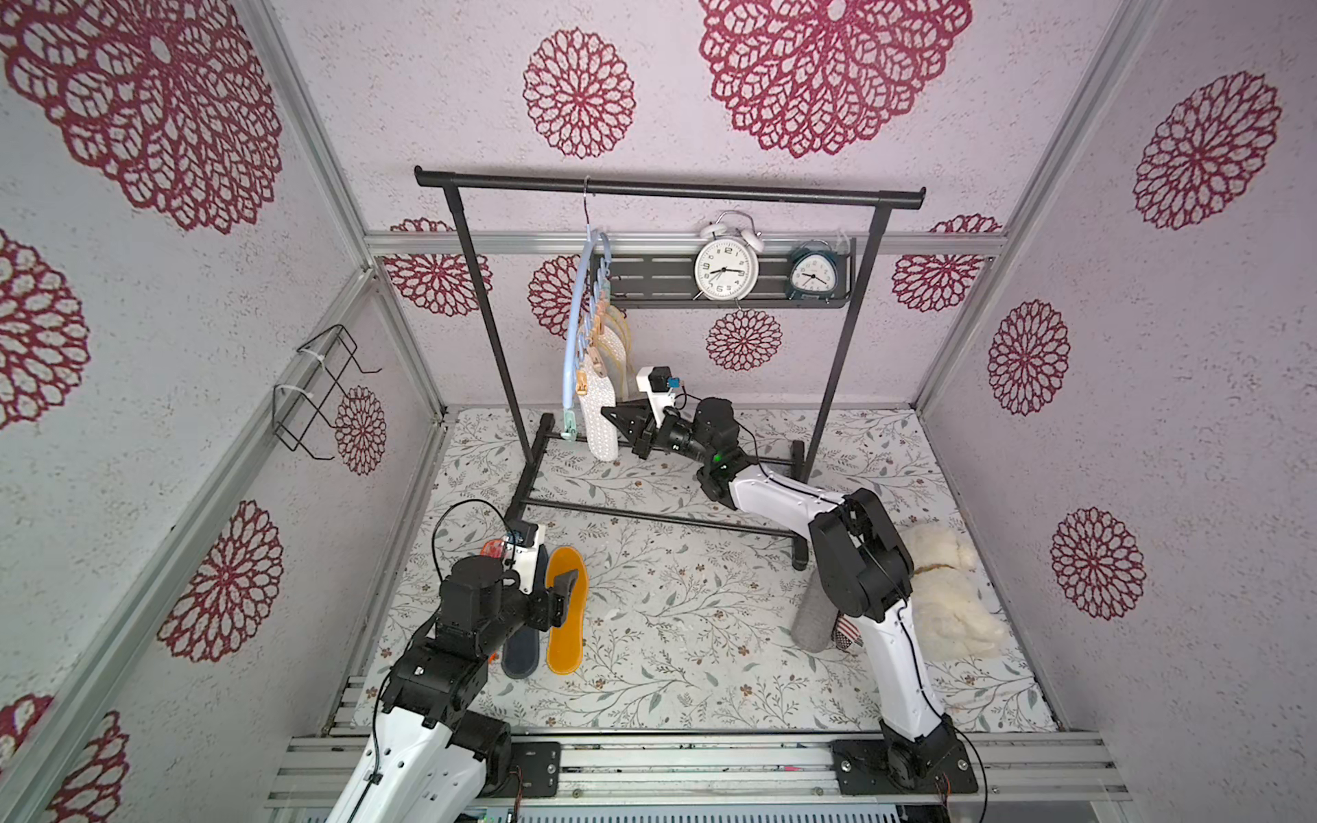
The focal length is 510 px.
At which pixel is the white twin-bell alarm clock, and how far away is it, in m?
(726, 265), 0.891 m
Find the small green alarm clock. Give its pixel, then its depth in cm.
(814, 275), 91.5 cm
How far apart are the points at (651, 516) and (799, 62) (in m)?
0.786
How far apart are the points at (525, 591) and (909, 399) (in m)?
1.051
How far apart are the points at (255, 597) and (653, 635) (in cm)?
59.5
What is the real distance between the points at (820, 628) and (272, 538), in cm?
86.7
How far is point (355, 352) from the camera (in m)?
0.877
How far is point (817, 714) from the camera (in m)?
0.807
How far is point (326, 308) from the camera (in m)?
0.866
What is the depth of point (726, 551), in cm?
99.3
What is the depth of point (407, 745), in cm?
48.2
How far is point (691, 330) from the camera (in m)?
1.125
